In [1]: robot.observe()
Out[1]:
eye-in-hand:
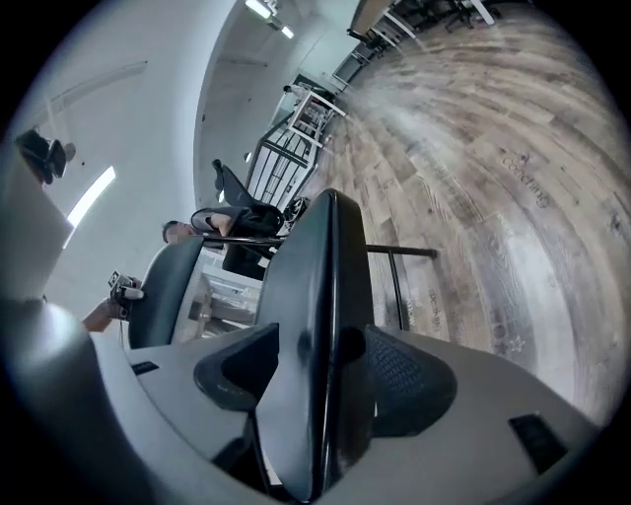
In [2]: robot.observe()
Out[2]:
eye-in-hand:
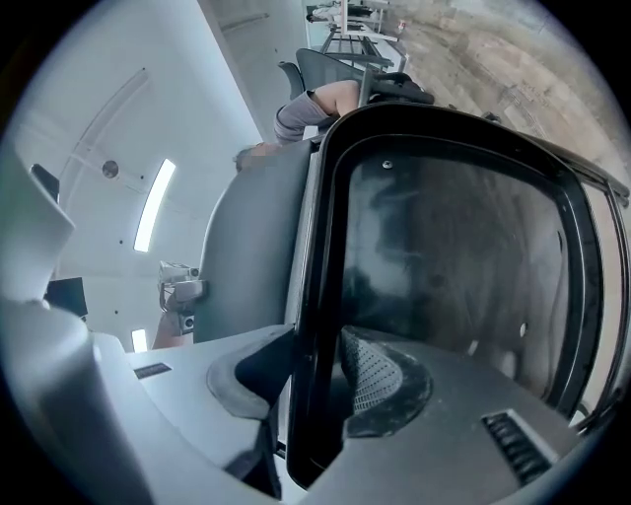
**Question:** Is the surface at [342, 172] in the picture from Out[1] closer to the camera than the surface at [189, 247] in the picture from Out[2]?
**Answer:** Yes.

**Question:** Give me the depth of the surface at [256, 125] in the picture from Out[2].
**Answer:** 200.4 cm.

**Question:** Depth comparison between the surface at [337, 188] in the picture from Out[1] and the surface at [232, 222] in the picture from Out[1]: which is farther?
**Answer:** The surface at [337, 188] in the picture from Out[1].

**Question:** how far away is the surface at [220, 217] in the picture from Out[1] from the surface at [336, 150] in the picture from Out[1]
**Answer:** 151.9 cm.

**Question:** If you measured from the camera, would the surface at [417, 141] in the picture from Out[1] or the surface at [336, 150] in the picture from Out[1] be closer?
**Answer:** The surface at [417, 141] in the picture from Out[1].

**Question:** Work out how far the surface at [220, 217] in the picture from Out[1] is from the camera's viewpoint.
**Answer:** 88.5 cm.

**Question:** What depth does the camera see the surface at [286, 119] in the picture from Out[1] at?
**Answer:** 273.1 cm.

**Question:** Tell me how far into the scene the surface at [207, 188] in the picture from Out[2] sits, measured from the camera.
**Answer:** 270.3 cm.

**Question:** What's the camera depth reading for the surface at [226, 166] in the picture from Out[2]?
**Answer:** 291.0 cm.

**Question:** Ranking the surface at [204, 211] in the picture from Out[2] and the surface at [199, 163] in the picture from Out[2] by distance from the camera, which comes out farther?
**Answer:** The surface at [204, 211] in the picture from Out[2].

